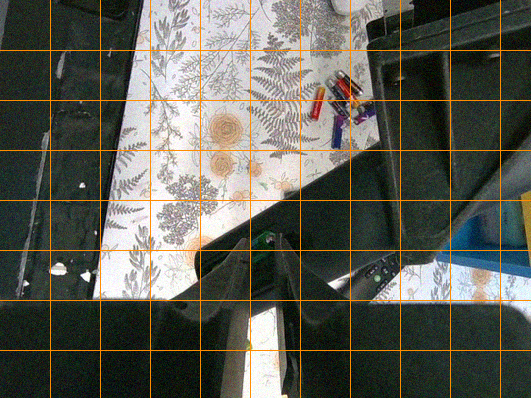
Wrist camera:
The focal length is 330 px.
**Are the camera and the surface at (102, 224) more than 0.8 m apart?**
No

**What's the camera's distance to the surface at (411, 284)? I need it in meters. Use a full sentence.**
The depth of the surface at (411, 284) is 0.449 m.

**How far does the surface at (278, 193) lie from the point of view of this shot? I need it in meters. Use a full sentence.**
The scene depth at the surface at (278, 193) is 0.402 m.

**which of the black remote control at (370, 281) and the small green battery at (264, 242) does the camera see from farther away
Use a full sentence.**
Depth comparison of the black remote control at (370, 281) and the small green battery at (264, 242): the farther is the black remote control.

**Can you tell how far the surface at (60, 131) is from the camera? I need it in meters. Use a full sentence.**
Relative to the camera, the surface at (60, 131) sits at a depth of 0.341 m.

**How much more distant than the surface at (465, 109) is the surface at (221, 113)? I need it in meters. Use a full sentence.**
Relative to the surface at (465, 109), the surface at (221, 113) is further back by 0.269 m.

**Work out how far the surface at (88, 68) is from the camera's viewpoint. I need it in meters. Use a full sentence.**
In camera coordinates, the surface at (88, 68) has a depth of 0.350 m.

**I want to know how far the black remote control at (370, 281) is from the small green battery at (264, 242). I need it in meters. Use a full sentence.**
Between the black remote control at (370, 281) and the small green battery at (264, 242), the distance is 0.306 m.

